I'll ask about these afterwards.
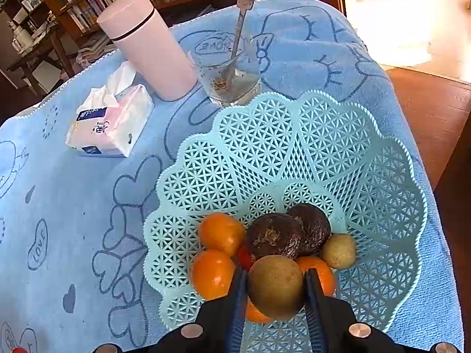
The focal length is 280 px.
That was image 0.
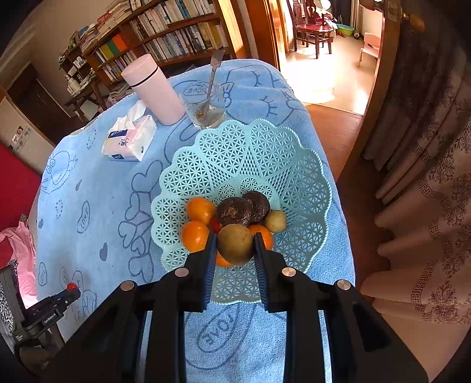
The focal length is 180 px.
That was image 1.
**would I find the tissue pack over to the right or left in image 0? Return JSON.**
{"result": "left"}

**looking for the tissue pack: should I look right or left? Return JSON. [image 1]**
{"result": "left"}

